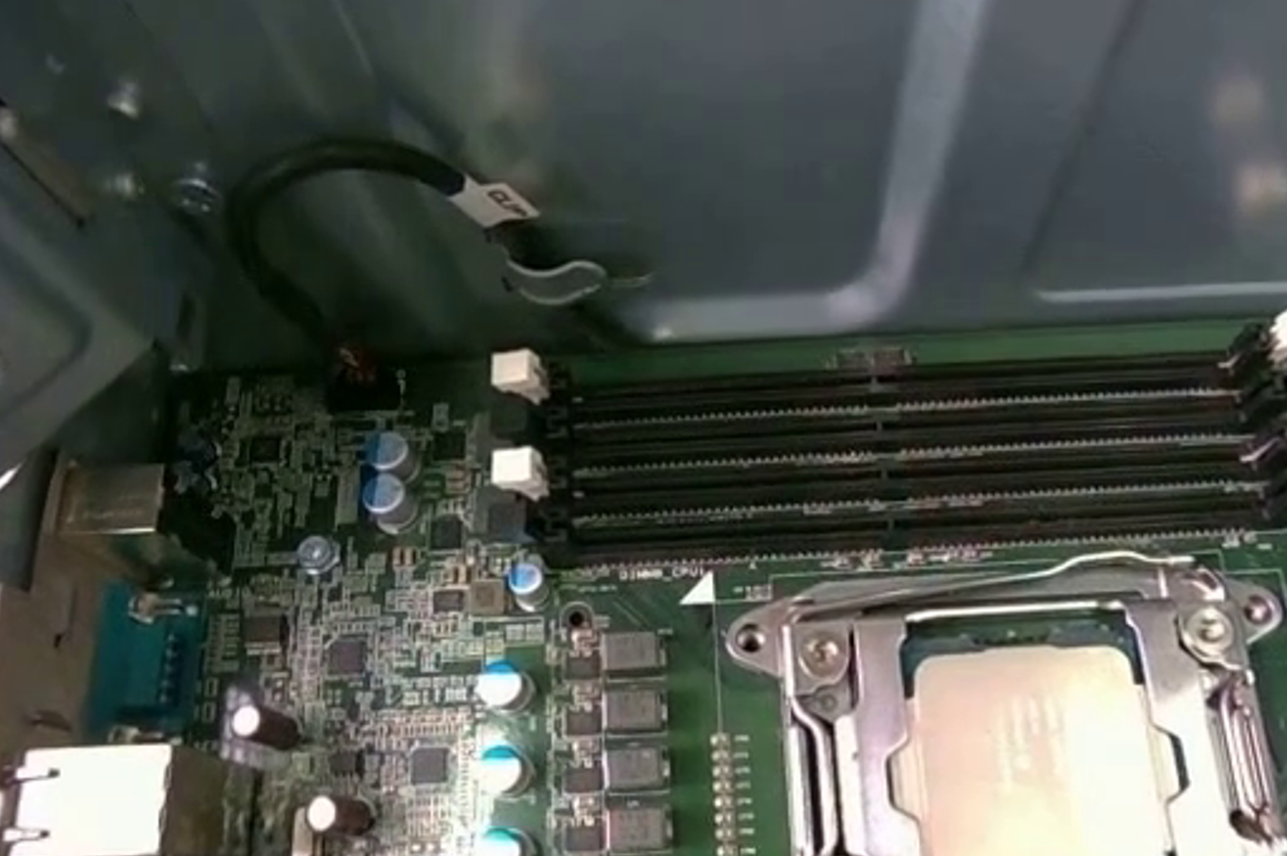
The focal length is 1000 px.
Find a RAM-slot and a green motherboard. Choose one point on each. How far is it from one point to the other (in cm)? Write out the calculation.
RAM-slot: at (907, 424), depth ~ 19.4 cm
Green motherboard: at (419, 691), depth ~ 18.2 cm
Offset in the image plane ~ 10.4 cm
Depth offset = 19.4 - 18.2 = 1.2 cm
Straight-line distance = sqrt(offset in the image plane**2 + depth offset**2) = sqrt(10.4**2 + 1.2**2) = 10.5 cm
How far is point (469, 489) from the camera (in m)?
0.194
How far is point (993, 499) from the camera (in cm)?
19.1
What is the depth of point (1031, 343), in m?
0.201
